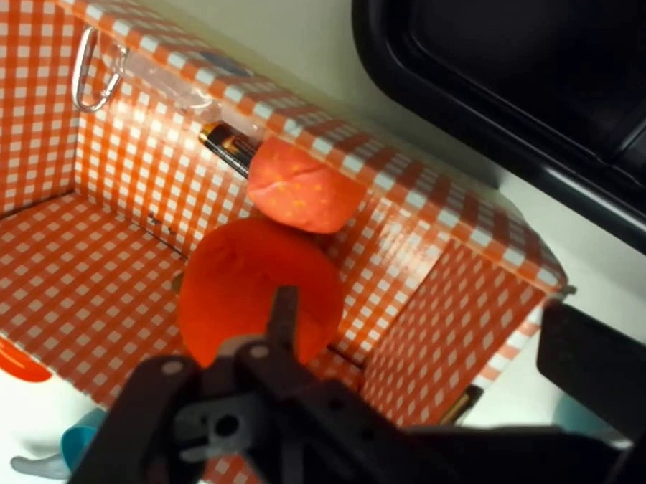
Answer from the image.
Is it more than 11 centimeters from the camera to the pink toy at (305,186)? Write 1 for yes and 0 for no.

1

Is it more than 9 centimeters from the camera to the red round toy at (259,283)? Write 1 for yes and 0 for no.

1

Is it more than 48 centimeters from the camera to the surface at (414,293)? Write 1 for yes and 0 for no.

0

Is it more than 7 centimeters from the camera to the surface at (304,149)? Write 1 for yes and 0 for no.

1

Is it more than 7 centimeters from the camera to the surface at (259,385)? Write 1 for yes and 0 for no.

1

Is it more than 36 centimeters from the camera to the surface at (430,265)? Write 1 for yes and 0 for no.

0

